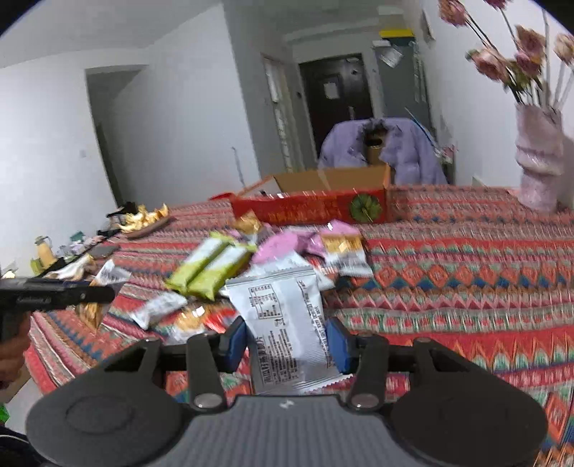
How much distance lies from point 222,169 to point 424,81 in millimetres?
2636

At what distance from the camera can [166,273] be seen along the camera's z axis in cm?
47.2

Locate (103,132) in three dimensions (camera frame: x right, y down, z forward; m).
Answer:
(-3.219, -2.194, 3.415)

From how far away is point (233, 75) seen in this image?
7.967 ft

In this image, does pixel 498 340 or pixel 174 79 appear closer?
pixel 498 340

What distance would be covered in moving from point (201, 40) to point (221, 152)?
5.016 feet

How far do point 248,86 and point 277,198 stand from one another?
289.4cm

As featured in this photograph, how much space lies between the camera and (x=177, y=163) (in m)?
3.27

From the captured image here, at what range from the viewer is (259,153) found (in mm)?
2991

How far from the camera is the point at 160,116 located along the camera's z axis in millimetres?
2967

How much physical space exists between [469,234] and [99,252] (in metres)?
0.96

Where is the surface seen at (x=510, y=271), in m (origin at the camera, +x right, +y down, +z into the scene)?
(0.301, 0.017, 0.269)

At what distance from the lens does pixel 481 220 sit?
0.40 m

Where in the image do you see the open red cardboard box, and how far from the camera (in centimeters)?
(322, 204), 49.2 centimeters

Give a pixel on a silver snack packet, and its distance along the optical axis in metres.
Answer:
(283,323), 0.130 metres

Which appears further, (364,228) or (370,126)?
(370,126)

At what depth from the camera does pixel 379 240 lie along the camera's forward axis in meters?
0.42

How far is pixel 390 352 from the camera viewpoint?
0.284 feet

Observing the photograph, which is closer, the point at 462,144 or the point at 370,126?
the point at 370,126
